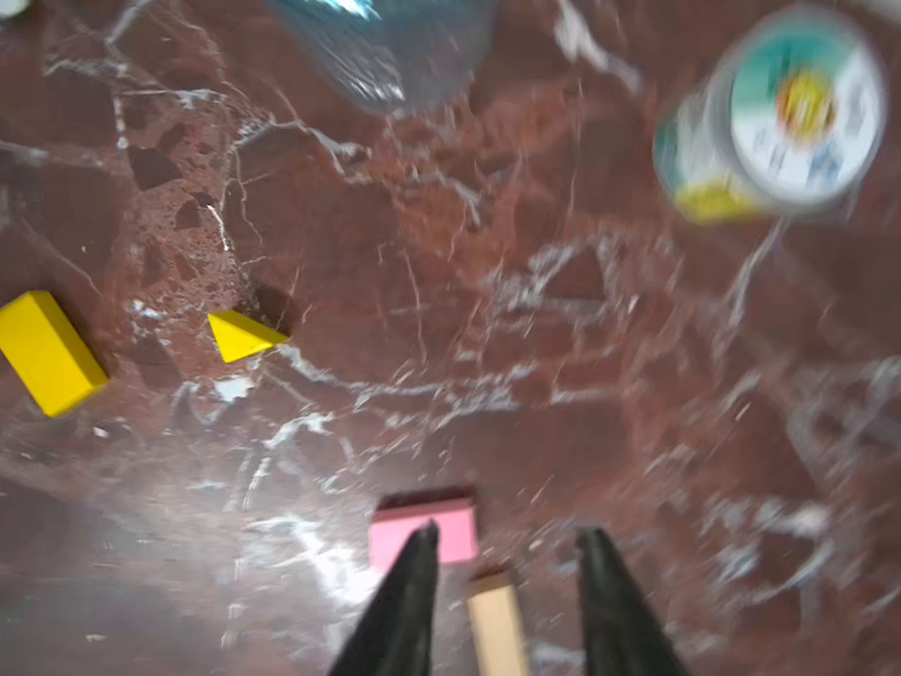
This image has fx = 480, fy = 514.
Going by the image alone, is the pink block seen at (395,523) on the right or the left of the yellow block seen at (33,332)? right
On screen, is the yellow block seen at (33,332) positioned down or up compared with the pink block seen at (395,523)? up
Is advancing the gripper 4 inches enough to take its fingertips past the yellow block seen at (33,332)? No
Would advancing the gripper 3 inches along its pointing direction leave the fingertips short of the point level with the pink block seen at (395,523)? Yes
